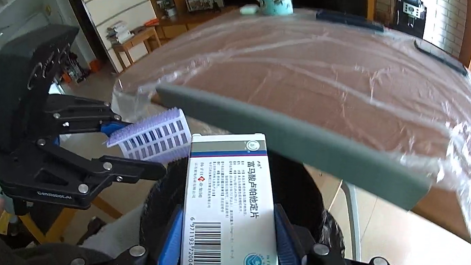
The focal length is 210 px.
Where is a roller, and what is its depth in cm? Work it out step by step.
Pixel: (158, 139)
Edges: (141, 120), (157, 162)
Span in the image = sqrt((157 - 141)^2 + (162 - 120)^2) = 45 px
Actual span ≈ 3.7 cm
Distance = focal length * actual span / span in the image = 210 * 3.7 / 45 = 17.3 cm
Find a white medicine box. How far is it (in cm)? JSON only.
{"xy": [229, 210], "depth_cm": 11.2}
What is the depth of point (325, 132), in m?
0.142
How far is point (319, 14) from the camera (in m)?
0.341
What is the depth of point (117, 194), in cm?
117.6
